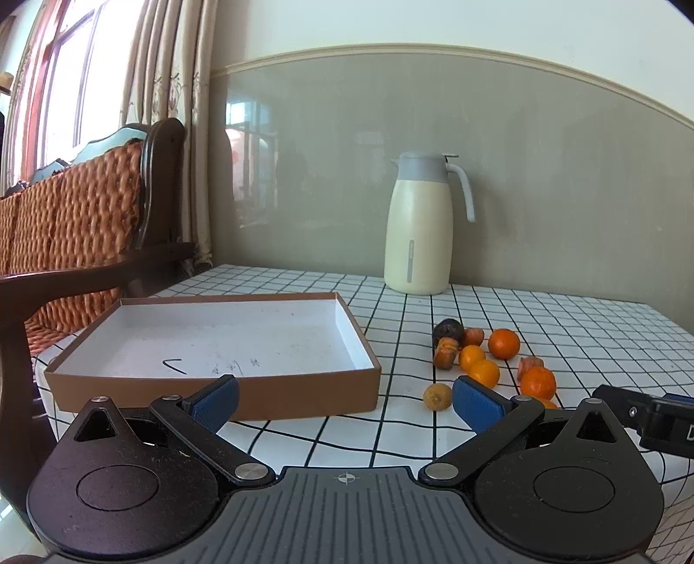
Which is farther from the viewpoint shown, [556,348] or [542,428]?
[556,348]

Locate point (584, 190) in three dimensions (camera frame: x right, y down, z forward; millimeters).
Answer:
(564, -261, 585)

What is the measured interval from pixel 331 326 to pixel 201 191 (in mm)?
575

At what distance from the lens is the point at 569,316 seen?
0.515 metres

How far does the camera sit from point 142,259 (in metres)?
0.590

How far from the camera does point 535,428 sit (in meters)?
0.078

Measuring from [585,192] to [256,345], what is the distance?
0.773 metres

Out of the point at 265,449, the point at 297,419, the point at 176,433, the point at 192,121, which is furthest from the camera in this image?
the point at 192,121

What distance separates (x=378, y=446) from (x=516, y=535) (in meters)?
0.216

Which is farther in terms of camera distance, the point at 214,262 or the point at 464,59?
the point at 214,262

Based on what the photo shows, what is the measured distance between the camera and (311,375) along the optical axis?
10.04 inches

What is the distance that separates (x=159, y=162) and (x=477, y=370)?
79.7 cm

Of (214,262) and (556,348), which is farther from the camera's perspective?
(214,262)

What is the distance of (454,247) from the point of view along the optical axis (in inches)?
27.64

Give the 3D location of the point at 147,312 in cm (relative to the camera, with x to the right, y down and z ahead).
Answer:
(-29.0, 1.7, 40.7)

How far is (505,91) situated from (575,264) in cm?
44.2

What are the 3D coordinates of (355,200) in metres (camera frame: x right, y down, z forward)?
(0.019, -0.232, 0.724)

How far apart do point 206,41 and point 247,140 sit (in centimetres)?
35.0

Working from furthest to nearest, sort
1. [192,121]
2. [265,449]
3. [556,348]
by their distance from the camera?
[192,121]
[556,348]
[265,449]

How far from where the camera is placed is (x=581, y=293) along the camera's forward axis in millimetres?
652

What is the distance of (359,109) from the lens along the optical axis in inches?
25.90

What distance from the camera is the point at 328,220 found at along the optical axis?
2.466 ft

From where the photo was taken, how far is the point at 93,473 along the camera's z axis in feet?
0.151
